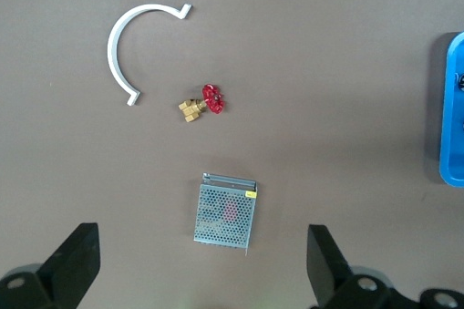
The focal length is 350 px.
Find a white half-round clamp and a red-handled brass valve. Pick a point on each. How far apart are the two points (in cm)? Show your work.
White half-round clamp: pixel (116, 33), depth ≈ 59.4 cm
Red-handled brass valve: pixel (190, 107), depth ≈ 60.6 cm
Offset across the image ≈ 17.6 cm
Depth offset = 60.6 − 59.4 = 1.2 cm
Distance = √(offset across the image² + depth offset²) = √(17.6² + 1.2²) = 17.6 cm
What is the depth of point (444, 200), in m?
0.634
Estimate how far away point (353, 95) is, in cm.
61.0
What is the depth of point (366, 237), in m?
0.654
